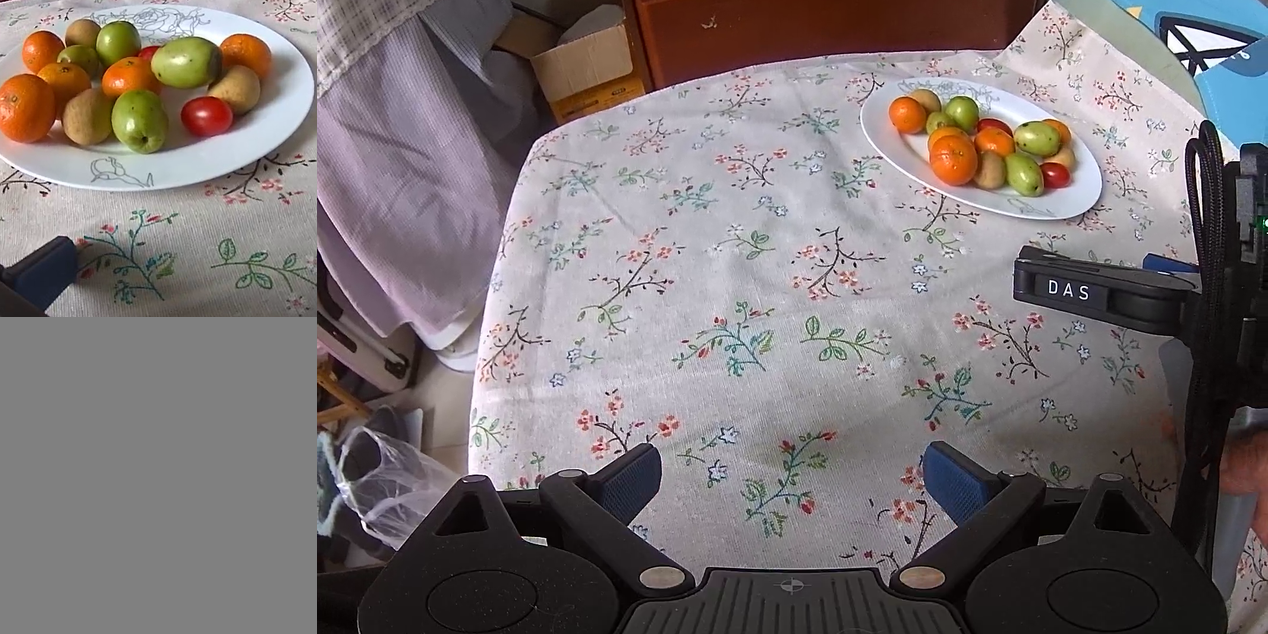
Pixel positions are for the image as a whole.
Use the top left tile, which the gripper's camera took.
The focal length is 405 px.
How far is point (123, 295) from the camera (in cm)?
14.1
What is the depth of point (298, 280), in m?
0.147
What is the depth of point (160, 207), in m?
0.173
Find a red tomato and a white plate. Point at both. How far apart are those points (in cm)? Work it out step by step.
Red tomato: at (207, 115), depth ≈ 19.7 cm
White plate: at (268, 131), depth ≈ 20.0 cm
Difference in the image plane ≈ 3.1 cm
Depth difference = 20.0 - 19.7 = 0.3 cm
Total distance = √(difference in the image plane² + depth difference²) = √(3.1² + 0.3²) = 3.1 cm
